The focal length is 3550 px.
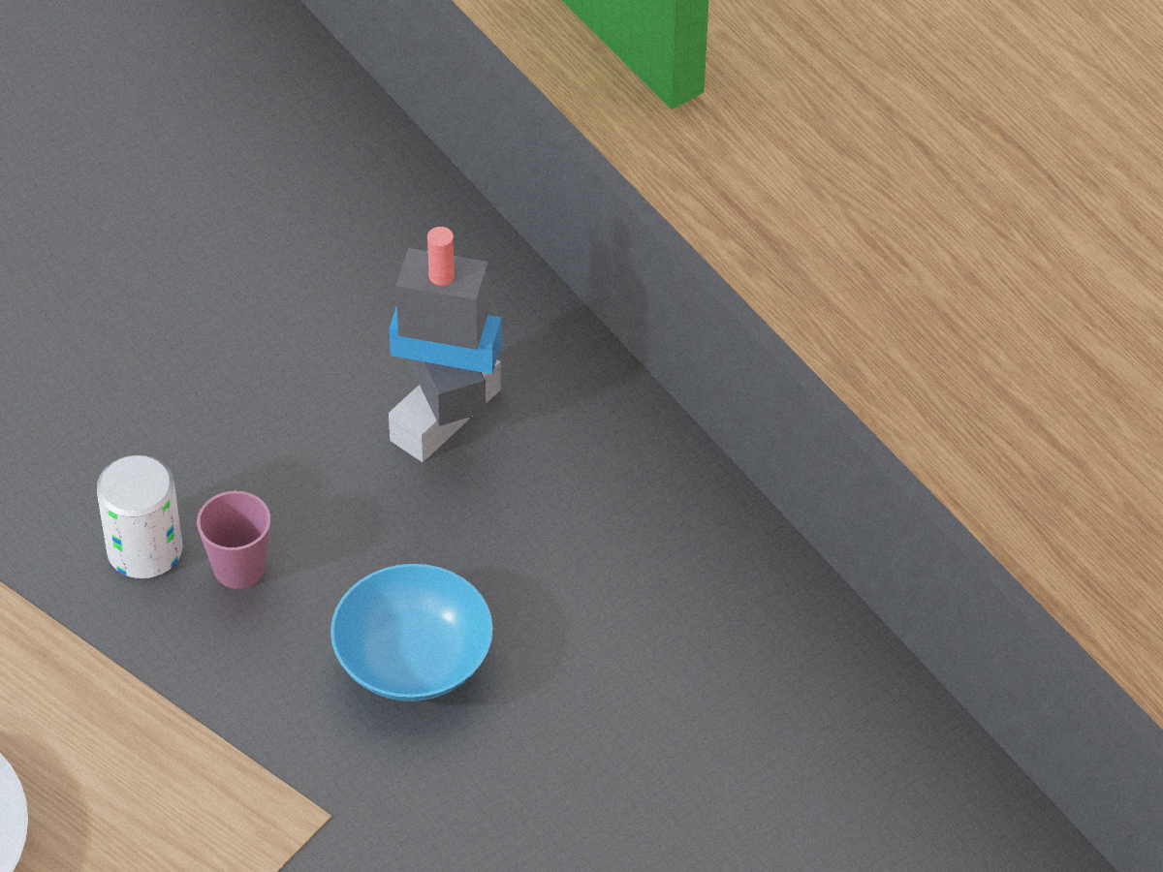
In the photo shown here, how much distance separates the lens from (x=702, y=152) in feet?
16.33

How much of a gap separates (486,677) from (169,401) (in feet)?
1.54

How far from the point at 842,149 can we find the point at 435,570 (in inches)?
67.91

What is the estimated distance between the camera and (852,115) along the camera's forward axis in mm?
5023

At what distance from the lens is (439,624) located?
3433mm

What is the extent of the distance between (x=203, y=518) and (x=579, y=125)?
1702 millimetres

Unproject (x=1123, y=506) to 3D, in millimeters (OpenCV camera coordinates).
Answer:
(703, 91, 4604)

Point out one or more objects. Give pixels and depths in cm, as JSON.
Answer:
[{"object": "can", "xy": [140, 516], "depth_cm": 338.7}, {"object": "block", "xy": [443, 304], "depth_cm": 342.7}]

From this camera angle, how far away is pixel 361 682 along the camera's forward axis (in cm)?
334.0

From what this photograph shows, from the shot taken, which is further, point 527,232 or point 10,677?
point 527,232

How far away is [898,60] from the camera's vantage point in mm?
5090

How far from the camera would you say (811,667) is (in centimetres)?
341.3

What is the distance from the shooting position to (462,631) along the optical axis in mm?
3419

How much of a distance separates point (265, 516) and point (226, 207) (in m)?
0.47

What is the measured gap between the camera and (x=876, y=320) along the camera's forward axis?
188.71 inches

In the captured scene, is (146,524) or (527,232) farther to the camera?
(527,232)

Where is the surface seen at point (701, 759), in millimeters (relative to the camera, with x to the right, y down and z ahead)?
(113, 305, 3348)
